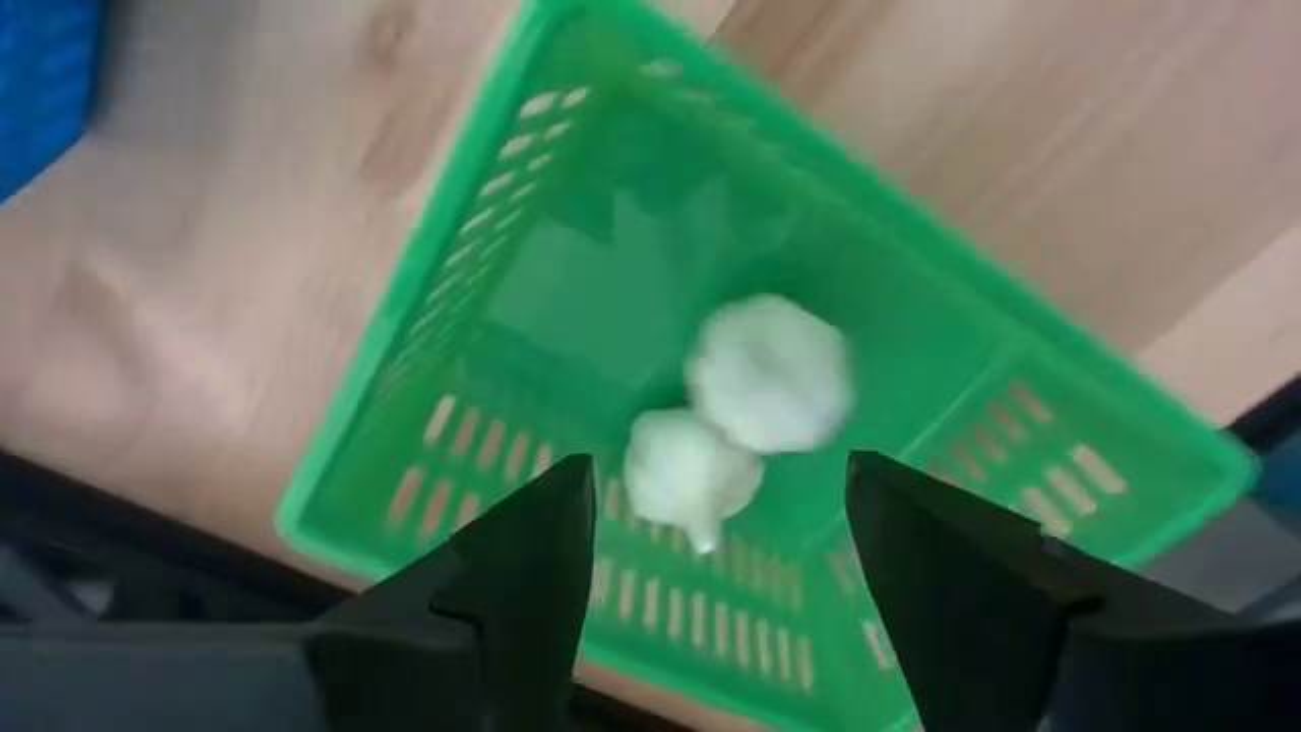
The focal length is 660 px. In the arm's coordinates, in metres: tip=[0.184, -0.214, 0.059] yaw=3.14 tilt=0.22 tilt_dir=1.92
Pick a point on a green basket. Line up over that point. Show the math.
Green basket: pixel (647, 200)
Going straight down, the gripper lands at: (685, 346)
Error right in the picture: about -0.008 m
Error up in the picture: about 0.029 m
Picture right, in the arm's axes = (cos(yaw), sin(yaw)) = (cos(3.14), sin(3.14)) = (-1.000, 0.002)
Picture up, in the arm's axes = (-sin(yaw), cos(yaw)) = (-0.002, -1.000)
Move = error right * picture right + error up * picture up = -0.008 * (-1.000, 0.002) + 0.029 * (-0.002, -1.000) = (0.008, -0.029) m
New position = tip + move = (0.184, -0.214) + (0.008, -0.029) = (0.192, -0.243) m
Length of the move = sqrt(0.008^2 + (-0.029)^2) = 0.030 m
Lined up before the move (within 0.02 m)? 0.030 >= 0.02, so no
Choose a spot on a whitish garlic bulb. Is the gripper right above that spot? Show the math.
Whitish garlic bulb: pixel (694, 478)
Going straight down, the gripper lands at: (685, 346)
Error right in the picture: about 0.001 m
Error up in the picture: about -0.029 m
Picture right, in the arm's axes = (cos(yaw), sin(yaw)) = (cos(3.14), sin(3.14)) = (-1.000, 0.002)
Picture up, in the arm's axes = (-sin(yaw), cos(yaw)) = (-0.002, -1.000)
Move = error right * picture right + error up * picture up = 0.001 * (-1.000, 0.002) + (-0.029) * (-0.002, -1.000) = (-0.001, 0.029) m
New position = tip + move = (0.184, -0.214) + (-0.001, 0.029) = (0.183, -0.185) m
Length of the move = sqrt((-0.001)^2 + 0.029^2) = 0.029 m
Lined up (within 0.02 m)? 0.029 >= 0.02, so no
